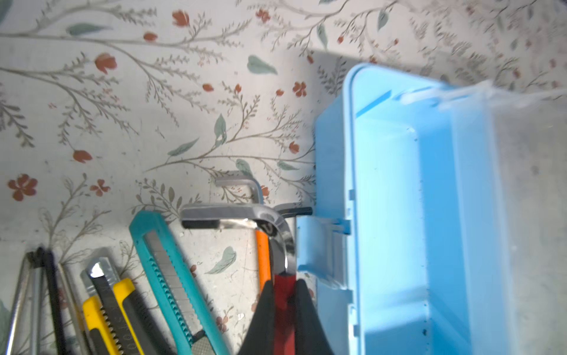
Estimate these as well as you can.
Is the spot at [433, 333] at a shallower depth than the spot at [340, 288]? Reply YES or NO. NO
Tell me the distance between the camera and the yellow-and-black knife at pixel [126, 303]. 14.3 cm
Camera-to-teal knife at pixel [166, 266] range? 16.3 cm
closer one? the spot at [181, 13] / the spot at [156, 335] the spot at [156, 335]
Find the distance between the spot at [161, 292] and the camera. 15.2 cm
